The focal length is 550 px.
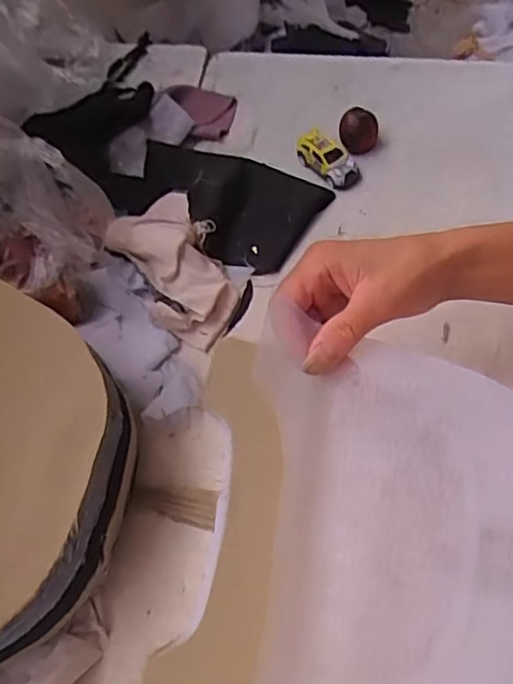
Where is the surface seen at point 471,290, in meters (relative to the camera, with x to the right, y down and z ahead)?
(0.141, -0.032, 0.353)

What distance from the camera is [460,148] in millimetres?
545

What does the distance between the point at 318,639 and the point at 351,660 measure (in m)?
0.020

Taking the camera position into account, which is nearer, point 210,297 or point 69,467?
point 69,467

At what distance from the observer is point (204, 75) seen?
2.180ft

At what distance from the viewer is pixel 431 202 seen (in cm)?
52.3

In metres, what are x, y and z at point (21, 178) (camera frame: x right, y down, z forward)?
(-0.158, -0.105, 0.477)

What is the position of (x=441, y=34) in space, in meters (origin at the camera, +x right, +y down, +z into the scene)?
(0.422, -0.645, 1.323)

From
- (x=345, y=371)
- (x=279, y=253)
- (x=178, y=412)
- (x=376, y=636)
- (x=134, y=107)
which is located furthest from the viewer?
(x=134, y=107)

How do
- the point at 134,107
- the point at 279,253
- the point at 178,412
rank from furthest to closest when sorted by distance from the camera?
the point at 134,107
the point at 279,253
the point at 178,412

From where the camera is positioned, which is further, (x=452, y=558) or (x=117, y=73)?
(x=117, y=73)

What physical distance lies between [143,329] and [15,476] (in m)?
0.168

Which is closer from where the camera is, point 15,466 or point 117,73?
point 15,466

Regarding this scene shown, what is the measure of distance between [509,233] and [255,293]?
0.225m

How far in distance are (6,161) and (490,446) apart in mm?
388

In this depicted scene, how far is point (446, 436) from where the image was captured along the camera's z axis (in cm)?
28.4

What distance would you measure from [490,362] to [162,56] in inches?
18.53

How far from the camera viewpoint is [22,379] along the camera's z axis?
15.82 inches

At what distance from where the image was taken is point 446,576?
255mm

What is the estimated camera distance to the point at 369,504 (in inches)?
10.96

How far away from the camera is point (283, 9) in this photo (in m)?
1.183

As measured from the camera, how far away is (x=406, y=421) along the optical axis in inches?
11.58

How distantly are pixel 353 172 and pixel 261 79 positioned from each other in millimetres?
159
